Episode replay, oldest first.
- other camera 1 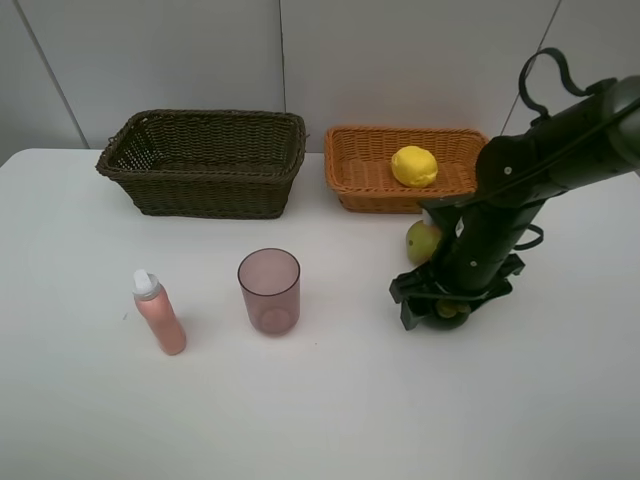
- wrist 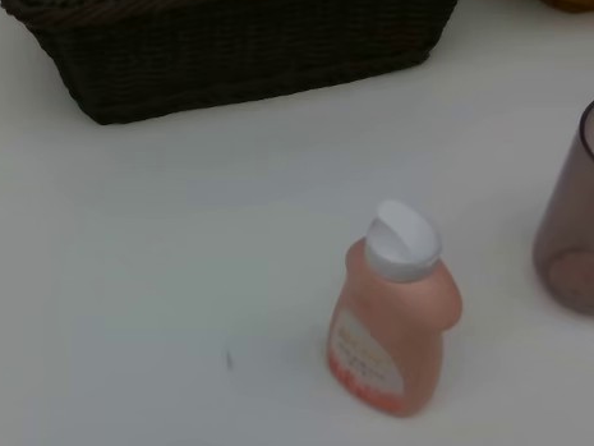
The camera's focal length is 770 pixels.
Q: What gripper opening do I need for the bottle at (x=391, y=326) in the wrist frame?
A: approx. 1.8 in
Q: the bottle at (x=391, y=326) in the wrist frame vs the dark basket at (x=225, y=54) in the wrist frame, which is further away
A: the dark basket
